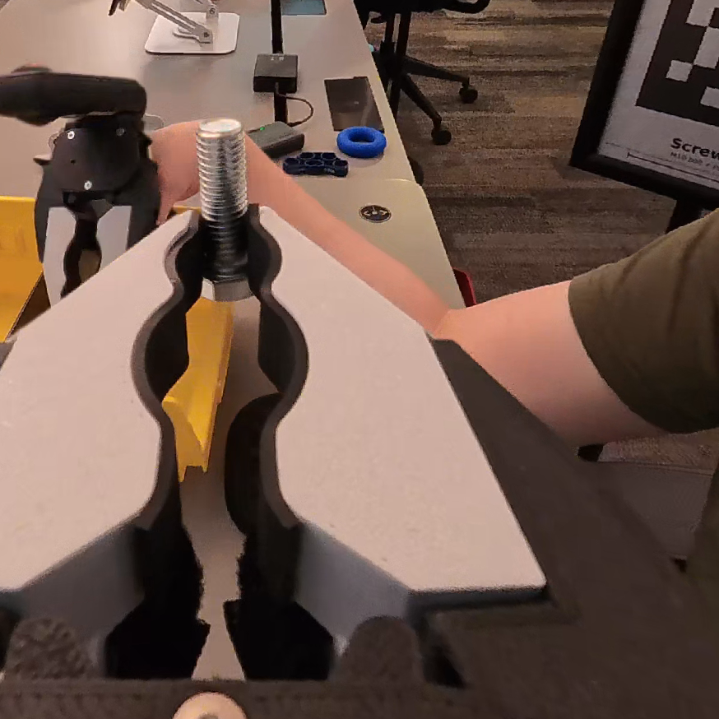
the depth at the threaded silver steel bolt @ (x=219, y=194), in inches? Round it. 5 in.
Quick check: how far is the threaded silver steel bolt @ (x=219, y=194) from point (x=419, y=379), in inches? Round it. 2 in.
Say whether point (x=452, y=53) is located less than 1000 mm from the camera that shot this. No.
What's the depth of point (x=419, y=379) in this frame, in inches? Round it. 4 in.
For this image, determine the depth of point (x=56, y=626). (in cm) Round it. 6 cm.
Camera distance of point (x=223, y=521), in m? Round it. 0.45 m.
